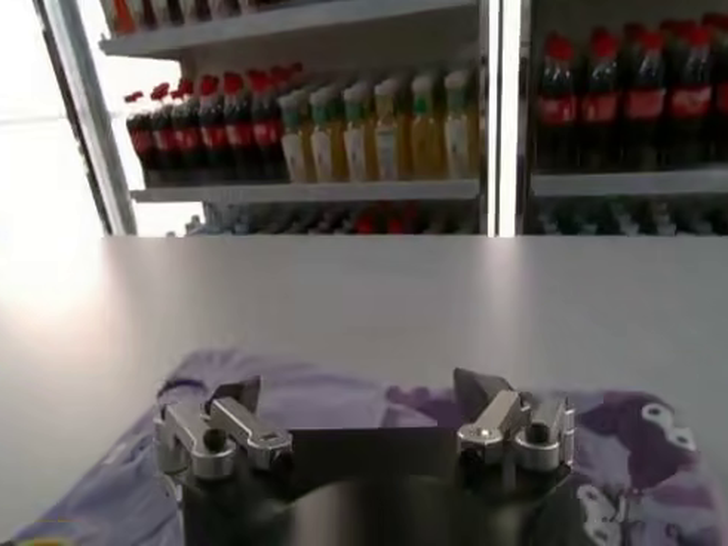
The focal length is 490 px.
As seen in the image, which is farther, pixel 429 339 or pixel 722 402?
pixel 429 339

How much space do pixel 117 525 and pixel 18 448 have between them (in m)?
0.138

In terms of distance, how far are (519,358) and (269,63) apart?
0.879m

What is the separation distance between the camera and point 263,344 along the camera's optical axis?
0.428 m

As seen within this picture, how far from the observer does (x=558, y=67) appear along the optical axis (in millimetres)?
756

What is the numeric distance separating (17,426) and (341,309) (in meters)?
0.278

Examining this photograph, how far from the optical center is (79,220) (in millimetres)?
2217

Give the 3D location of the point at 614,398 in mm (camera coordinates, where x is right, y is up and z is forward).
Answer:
(152, -76, 301)

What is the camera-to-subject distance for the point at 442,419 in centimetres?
31.2

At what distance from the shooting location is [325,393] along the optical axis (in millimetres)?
353

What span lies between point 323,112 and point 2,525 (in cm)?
75.8

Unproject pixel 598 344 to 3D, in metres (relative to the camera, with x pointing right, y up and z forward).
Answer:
(0.176, -0.054, 0.375)

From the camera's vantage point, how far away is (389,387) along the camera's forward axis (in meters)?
0.347

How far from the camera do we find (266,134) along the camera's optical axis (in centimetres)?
93.0

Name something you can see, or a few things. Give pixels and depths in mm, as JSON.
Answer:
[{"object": "shirt", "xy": [312, 389], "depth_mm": 359}]

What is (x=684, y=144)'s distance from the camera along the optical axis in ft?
2.462

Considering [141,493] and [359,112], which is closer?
[141,493]

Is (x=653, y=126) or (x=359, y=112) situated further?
(x=359, y=112)
